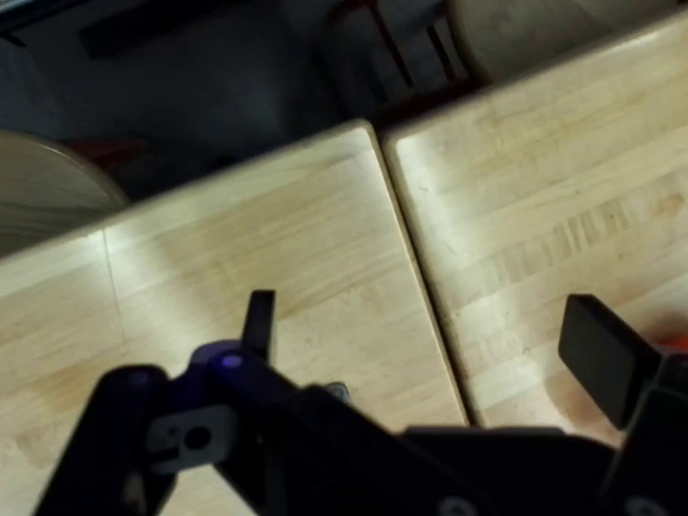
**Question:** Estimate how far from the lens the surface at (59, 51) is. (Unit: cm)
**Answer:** 107.2 centimeters

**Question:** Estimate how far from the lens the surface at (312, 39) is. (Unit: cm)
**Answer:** 119.6 centimeters

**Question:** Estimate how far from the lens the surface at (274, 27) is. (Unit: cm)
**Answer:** 117.1 centimeters

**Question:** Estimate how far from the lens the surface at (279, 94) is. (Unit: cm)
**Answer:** 119.4 centimeters

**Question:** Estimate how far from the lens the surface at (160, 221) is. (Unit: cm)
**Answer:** 30.6 centimeters

